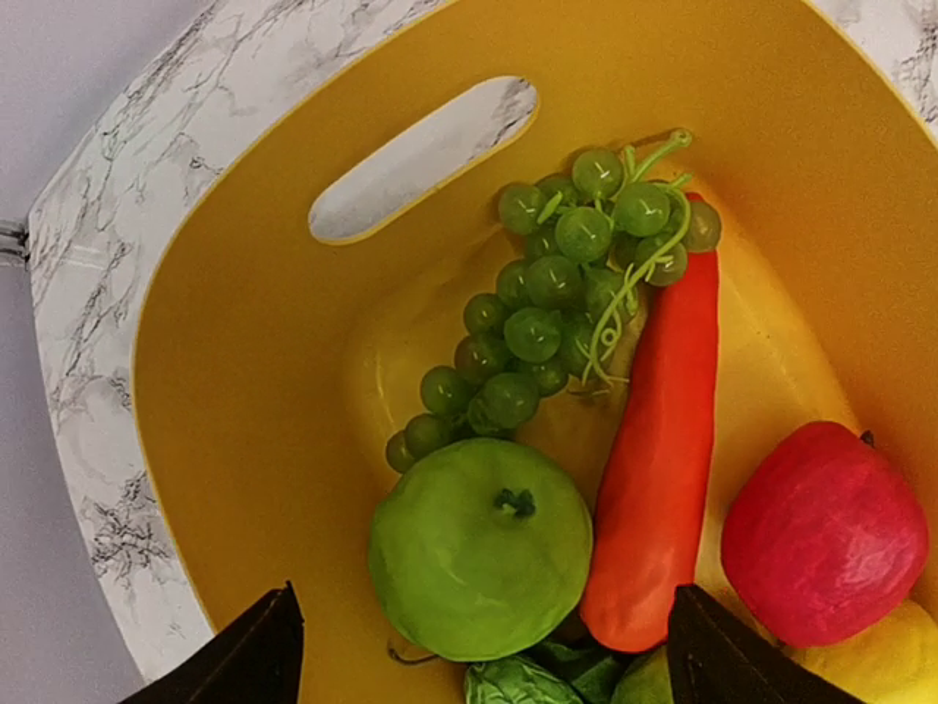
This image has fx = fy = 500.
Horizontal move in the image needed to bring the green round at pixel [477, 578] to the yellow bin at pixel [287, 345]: left.
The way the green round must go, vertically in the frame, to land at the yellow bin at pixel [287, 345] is up.
